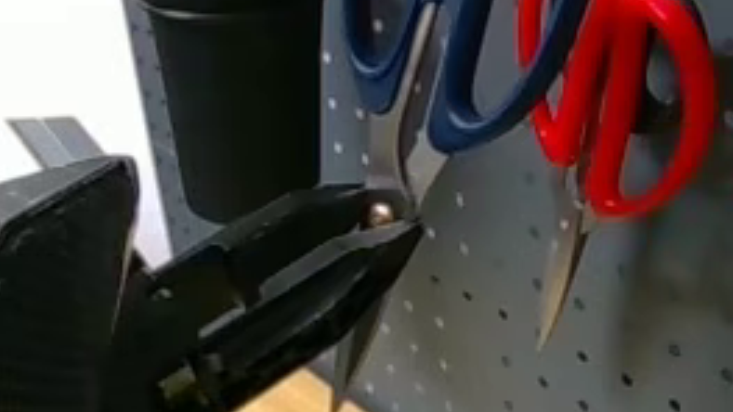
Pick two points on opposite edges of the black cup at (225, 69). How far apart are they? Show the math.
Real size ~ 6.5 cm
Opposite edges: (167, 83), (319, 47)
Size in pixels = sqrt((319 - 167)**2 + (83 - 47)**2) = 156 px
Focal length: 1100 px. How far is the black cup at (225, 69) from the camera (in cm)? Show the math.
Depth = focal length * real size / size in pixels = 1100 * 6.5 / 156 = 45.8 cm
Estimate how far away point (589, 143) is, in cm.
35.2
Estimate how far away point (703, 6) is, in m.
0.35
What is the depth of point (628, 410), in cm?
46.1
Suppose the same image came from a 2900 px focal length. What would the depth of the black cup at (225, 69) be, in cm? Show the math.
Depth = focal length * real size / size in pixels = 2900 * 6.5 / 156 = 120.8 cm
